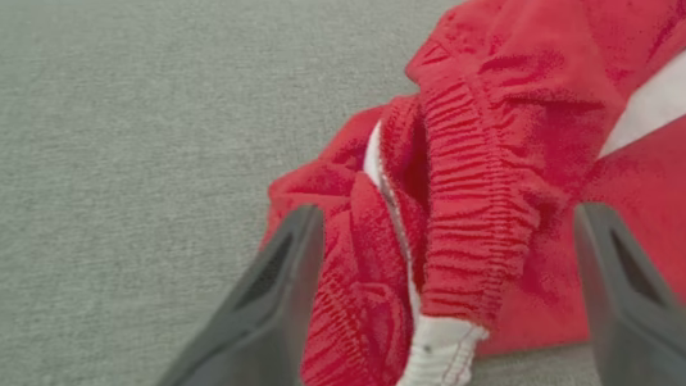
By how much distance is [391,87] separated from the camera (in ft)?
0.849

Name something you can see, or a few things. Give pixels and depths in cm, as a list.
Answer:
- elastic waistband (467, 191): 14.1 cm

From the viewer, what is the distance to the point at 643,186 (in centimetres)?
17.7

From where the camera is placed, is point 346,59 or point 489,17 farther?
point 346,59

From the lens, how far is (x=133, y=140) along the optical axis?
23.4cm

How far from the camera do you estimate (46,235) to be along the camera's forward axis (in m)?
0.200

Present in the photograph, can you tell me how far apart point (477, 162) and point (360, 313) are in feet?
0.151

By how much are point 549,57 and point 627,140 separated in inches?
1.94

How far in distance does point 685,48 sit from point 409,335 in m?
0.127

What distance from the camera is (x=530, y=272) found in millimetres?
158

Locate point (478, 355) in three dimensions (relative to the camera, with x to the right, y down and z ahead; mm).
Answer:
(36, 44, 165)

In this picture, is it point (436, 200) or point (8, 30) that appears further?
point (8, 30)

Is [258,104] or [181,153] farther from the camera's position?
[258,104]

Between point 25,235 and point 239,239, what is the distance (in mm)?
63

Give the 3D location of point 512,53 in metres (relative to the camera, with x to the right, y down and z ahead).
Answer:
(0.043, -0.036, 0.157)

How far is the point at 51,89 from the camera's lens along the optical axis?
0.857ft

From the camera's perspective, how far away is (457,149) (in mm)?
147

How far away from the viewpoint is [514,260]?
13.7 cm
